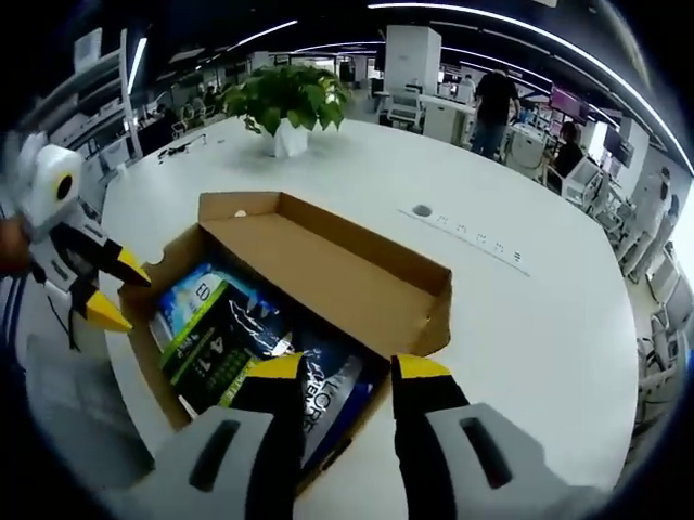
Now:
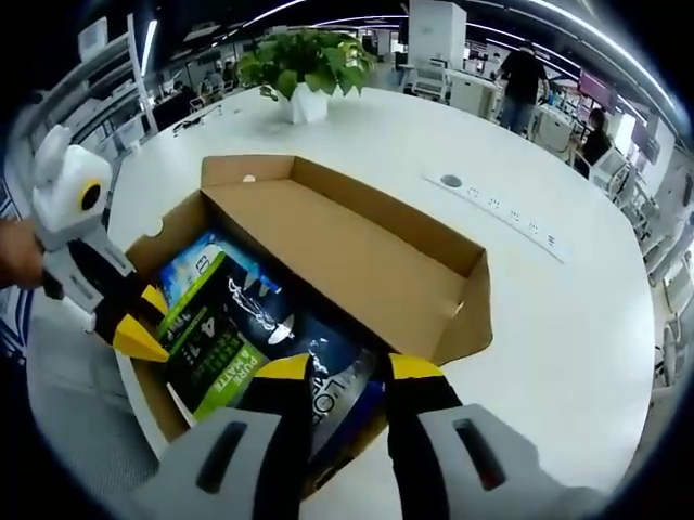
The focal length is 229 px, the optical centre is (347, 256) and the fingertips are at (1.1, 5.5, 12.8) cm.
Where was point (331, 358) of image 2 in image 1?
[326, 364]
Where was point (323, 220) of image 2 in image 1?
[310, 252]
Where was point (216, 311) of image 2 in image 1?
[223, 331]
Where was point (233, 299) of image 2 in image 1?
[238, 321]
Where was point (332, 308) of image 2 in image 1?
[325, 324]
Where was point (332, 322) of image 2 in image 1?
[326, 336]
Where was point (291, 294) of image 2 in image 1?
[288, 314]
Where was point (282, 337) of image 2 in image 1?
[283, 350]
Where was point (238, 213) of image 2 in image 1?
[235, 246]
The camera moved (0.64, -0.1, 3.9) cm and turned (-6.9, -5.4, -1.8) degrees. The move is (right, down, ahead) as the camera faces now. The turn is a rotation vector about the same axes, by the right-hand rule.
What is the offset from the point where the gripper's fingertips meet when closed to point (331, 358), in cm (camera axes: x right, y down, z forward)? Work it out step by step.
Same point in image 1: (326, 364)
Lens distortion: too large to triangulate
Estimated depth ≈ 13.1 cm
Right of the camera ≈ -1.0 cm
Down from the camera ≈ 6.4 cm
From the fingertips = (right, down, depth) - fingertips = (-1.0, 6.4, 13.1) - (1.1, 5.5, 12.8) = (-2.1, 0.9, 0.3) cm
Between the fingers? maybe
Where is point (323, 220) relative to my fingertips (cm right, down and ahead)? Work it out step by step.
Same point in image 1: (310, 252)
Lens distortion: small
With the camera's turn undone = (310, 252) rotated by (6.9, 5.4, 1.8) degrees = (332, 224)
Parallax in x = 332 - 323 = 9 px, too small to triangulate
Estimated depth ≈ 24.3 cm
Right of the camera = (x - centre x) · depth / focal length = (323 - 347) · 24.3 / 229 = -2.5 cm
Down from the camera = (y - centre y) · depth / focal length = (220 - 256) · 24.3 / 229 = -3.8 cm
From the fingertips = (right, down, depth) - fingertips = (-2.5, -3.8, 24.3) - (1.1, 5.5, 12.8) = (-3.6, -9.3, 11.5) cm
Between the fingers? no
